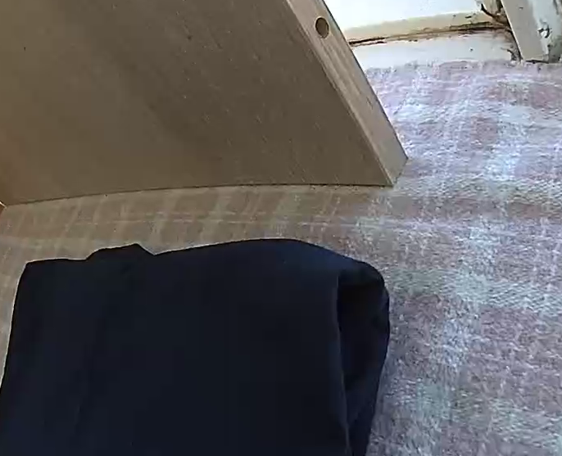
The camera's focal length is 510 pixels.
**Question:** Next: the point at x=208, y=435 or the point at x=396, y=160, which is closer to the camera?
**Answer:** the point at x=208, y=435

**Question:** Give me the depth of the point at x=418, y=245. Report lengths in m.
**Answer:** roughly 0.186 m

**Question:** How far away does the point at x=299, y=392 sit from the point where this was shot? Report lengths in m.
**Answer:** roughly 0.145 m

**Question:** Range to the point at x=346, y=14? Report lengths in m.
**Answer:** roughly 0.277 m

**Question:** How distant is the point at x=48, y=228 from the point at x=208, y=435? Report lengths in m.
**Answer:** roughly 0.331 m

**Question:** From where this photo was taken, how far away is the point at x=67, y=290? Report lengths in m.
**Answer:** roughly 0.273 m

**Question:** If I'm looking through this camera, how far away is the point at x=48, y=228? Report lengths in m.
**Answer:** roughly 0.426 m

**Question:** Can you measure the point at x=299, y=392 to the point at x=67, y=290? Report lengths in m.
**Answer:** roughly 0.182 m

